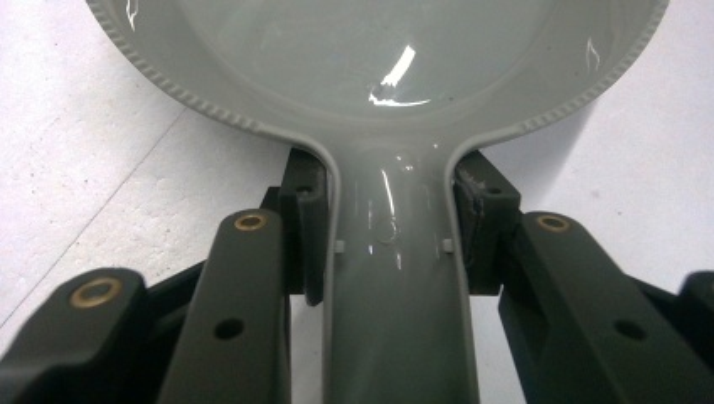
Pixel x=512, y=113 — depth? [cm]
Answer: 9.6 centimetres
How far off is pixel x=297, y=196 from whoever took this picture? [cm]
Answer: 7.5 centimetres
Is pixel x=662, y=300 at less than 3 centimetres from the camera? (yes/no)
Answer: no
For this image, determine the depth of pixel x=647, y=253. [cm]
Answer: 12.1 centimetres
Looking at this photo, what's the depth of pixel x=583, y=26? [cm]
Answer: 10.8 centimetres
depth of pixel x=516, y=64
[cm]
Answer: 11.7 centimetres
